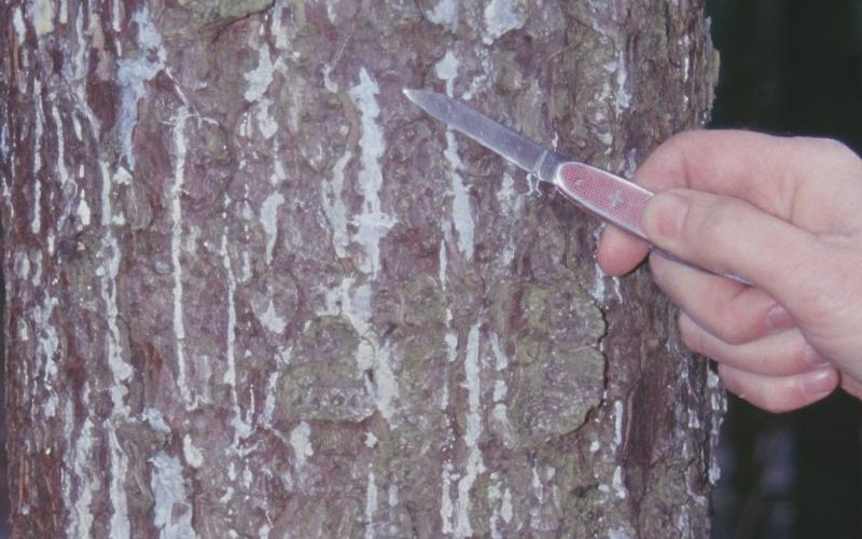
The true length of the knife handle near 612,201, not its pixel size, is 8.6 cm.
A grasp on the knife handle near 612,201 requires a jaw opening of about 1.7 cm.
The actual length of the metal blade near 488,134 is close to 6.5 cm.
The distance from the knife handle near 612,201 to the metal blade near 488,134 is 5.8 cm.
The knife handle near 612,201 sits 66.4 cm from the camera.
